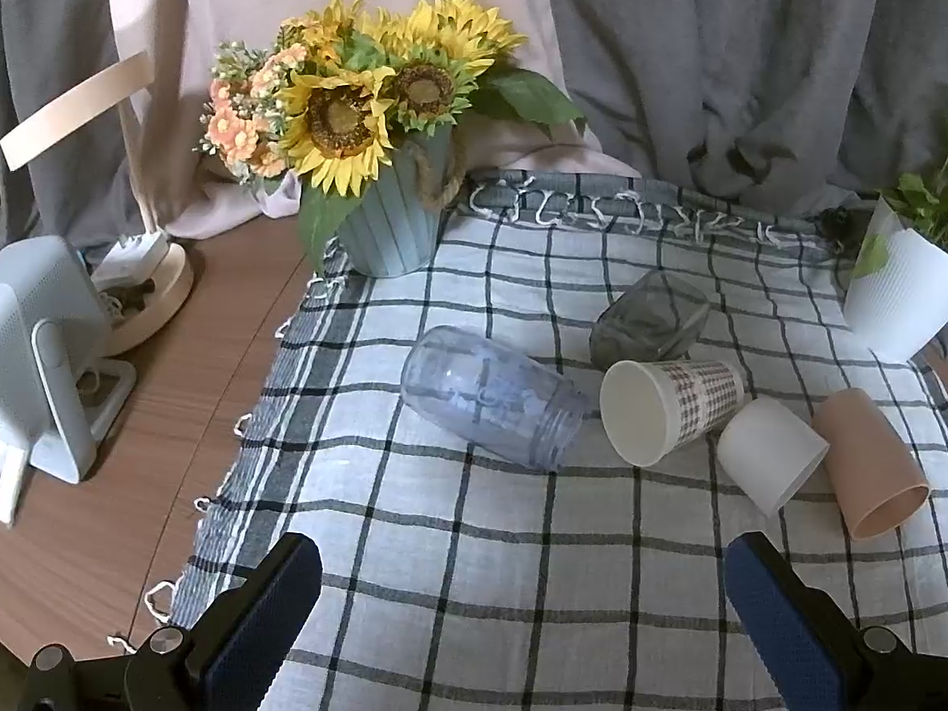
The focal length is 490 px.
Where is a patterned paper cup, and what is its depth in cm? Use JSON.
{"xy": [655, 407], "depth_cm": 30.8}
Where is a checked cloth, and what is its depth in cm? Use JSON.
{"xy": [521, 664], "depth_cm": 26.1}
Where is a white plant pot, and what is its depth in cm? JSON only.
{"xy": [895, 306], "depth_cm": 39.4}
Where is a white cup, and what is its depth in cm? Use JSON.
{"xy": [770, 451], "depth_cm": 29.6}
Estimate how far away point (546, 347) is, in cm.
42.3
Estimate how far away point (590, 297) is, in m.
0.468
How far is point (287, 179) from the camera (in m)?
0.543
